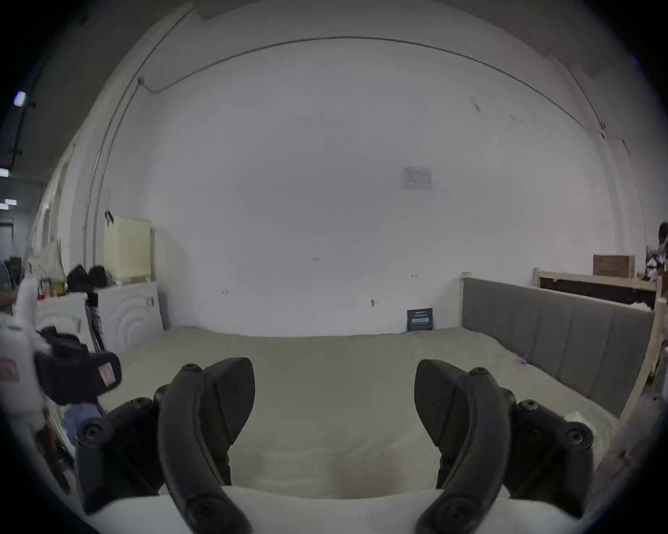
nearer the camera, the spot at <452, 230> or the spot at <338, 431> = spot at <338, 431>
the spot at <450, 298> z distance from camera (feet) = 3.9
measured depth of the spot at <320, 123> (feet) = 3.9
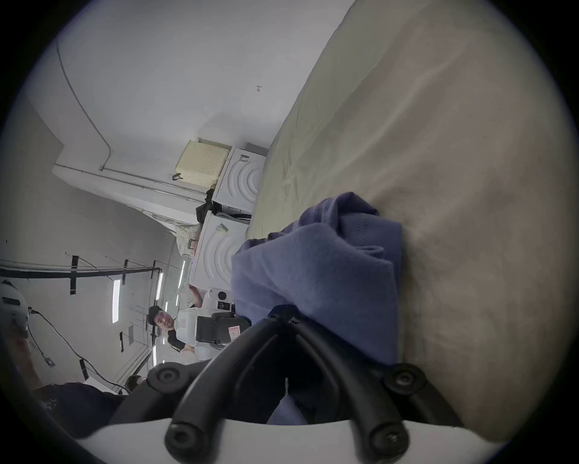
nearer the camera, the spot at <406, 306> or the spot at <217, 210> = spot at <406, 306>
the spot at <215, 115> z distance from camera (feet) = 3.8
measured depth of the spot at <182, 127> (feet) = 4.2
